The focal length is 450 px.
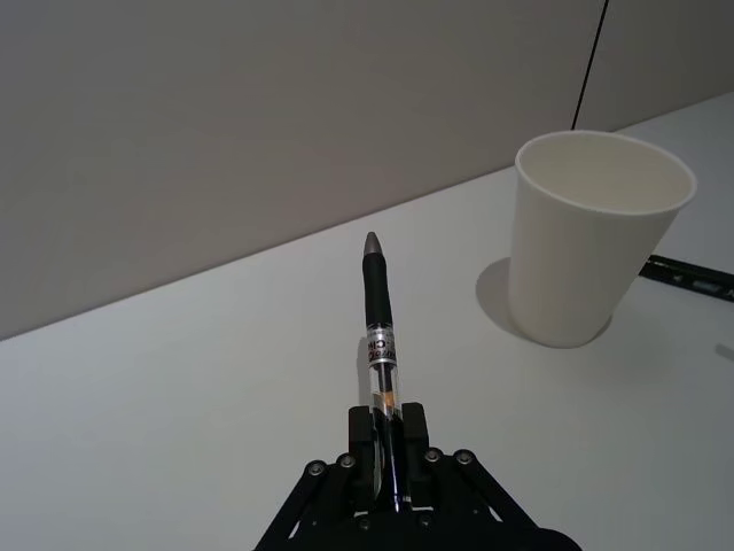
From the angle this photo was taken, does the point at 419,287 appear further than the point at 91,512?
Yes

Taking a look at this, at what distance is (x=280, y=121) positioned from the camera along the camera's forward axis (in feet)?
1.02

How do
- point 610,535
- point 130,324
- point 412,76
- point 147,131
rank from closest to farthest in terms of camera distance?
point 610,535
point 147,131
point 130,324
point 412,76

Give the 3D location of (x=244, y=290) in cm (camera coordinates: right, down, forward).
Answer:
(-8.9, 1.6, 32.5)

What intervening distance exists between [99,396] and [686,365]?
1.145 feet

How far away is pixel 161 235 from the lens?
31.1 centimetres

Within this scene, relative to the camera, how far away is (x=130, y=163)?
27.6 centimetres

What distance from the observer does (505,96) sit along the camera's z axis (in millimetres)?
406

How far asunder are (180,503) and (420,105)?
1.032 ft

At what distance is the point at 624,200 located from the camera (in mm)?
264

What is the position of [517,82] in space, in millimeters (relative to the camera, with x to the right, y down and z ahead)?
(133, -168, 403)

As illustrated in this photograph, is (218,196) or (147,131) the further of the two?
(218,196)

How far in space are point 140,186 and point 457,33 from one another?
25.4 cm

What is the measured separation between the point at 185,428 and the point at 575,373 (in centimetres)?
22.6

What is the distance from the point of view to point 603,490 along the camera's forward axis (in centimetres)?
21.7

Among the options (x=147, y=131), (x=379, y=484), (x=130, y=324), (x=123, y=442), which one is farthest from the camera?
(x=130, y=324)

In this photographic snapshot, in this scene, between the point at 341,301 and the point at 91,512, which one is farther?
the point at 341,301

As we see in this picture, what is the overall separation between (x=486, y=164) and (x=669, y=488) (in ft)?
1.02

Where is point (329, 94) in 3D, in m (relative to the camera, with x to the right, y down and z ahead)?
(-0.028, -0.123, 0.318)

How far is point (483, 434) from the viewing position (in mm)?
241

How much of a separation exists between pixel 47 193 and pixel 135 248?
0.06 metres

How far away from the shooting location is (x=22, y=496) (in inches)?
8.59

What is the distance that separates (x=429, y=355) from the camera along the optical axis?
282 millimetres
